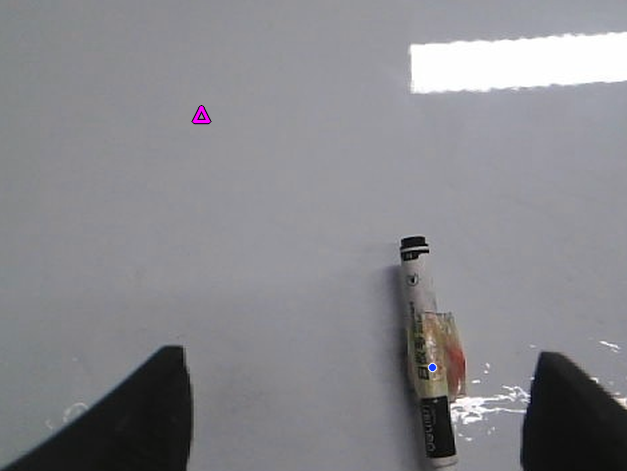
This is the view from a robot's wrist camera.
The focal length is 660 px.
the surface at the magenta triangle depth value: 39 cm
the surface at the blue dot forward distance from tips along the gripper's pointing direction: 18 cm
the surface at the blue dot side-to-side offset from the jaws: right: 4 cm
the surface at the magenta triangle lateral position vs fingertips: left: 9 cm
